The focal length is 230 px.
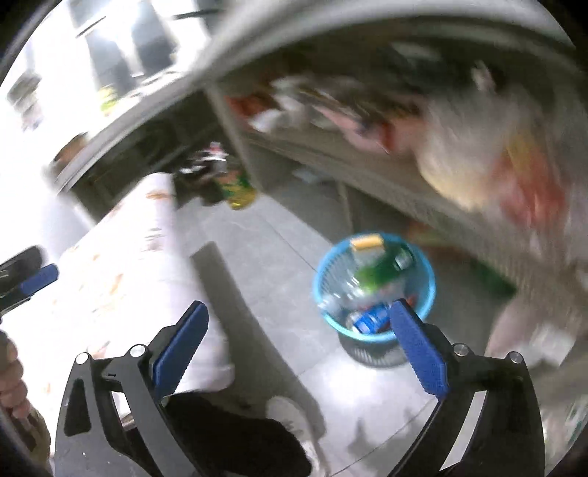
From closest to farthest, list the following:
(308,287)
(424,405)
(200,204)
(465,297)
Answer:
(424,405), (465,297), (308,287), (200,204)

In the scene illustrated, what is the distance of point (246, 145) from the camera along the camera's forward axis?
0.981 meters

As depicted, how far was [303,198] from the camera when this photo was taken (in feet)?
3.371

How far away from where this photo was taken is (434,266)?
60.4 centimetres

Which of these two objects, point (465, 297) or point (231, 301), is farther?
point (231, 301)

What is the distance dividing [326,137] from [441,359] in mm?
644

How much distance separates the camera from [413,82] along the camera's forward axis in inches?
17.75

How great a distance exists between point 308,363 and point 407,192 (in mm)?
491

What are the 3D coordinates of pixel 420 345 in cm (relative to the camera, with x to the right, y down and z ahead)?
(4.9, 4.2, 7.5)

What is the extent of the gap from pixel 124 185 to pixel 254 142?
1.099 metres

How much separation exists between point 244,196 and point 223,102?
48.8 cm

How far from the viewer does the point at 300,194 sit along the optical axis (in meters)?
1.057

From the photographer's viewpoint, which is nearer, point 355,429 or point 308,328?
point 355,429

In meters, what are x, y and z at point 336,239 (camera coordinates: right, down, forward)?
(0.133, -0.009, 0.818)

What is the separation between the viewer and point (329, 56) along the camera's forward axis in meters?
0.721

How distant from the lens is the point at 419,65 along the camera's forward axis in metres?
0.397

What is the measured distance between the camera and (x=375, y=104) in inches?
16.81

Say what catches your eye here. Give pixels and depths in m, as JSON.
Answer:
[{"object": "white shoe", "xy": [290, 412], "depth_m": 0.422}, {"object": "yellow-topped box", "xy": [365, 243], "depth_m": 0.491}, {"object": "blue carton", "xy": [369, 319], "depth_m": 0.436}, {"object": "green bottle", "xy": [382, 269], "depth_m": 0.424}]
